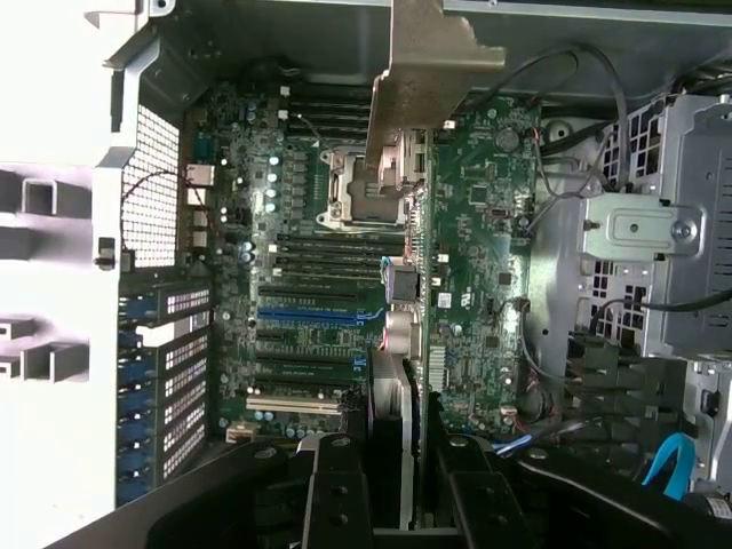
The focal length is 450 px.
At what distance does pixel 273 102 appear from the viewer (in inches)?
15.59

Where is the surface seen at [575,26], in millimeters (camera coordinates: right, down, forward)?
(127, -153, 268)

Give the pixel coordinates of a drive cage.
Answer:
(641, 229)

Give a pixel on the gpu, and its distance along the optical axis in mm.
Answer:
[398,342], 148 mm

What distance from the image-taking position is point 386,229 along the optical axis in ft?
1.315

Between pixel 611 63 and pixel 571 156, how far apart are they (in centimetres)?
10.3

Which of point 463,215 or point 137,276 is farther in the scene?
point 463,215

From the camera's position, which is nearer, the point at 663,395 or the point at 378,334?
the point at 663,395

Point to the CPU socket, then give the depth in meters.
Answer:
(351, 190), 0.398 meters

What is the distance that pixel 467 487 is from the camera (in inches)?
3.45

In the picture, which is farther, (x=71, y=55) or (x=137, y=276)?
(x=71, y=55)

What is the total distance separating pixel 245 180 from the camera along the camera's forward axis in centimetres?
40.3

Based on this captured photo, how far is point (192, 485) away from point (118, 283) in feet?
0.684

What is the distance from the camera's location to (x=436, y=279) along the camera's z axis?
0.387 metres

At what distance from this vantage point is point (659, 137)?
0.329 m

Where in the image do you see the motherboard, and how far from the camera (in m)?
[493,229], 0.402 m

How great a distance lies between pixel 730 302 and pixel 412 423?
12.89 inches

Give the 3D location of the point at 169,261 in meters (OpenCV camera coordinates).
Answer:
(-0.156, -0.015, 0.360)

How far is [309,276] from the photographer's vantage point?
40.4cm

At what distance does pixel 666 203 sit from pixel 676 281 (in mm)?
58

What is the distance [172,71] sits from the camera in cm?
29.9
